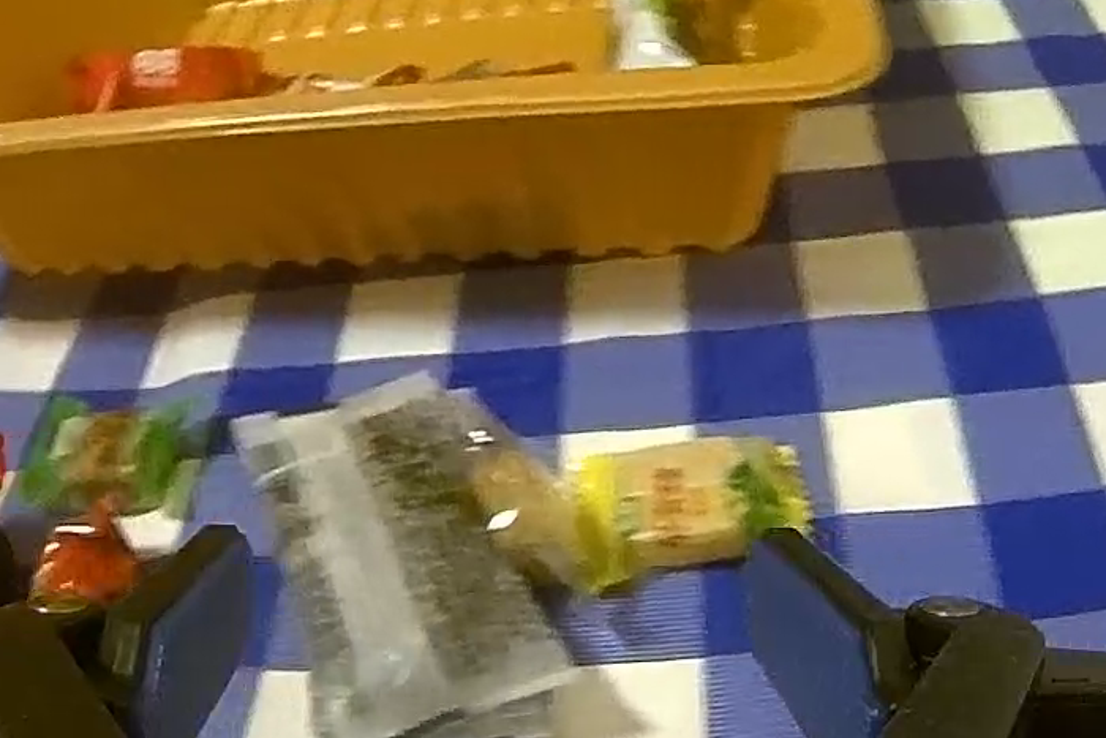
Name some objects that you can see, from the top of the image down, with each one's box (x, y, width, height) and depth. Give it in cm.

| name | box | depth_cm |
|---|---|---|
| red wrapped candy | [68, 44, 205, 70] | 34.5 |
| clear plastic packet | [444, 392, 185, 204] | 20.9 |
| red wrapped candy | [30, 499, 109, 108] | 22.0 |

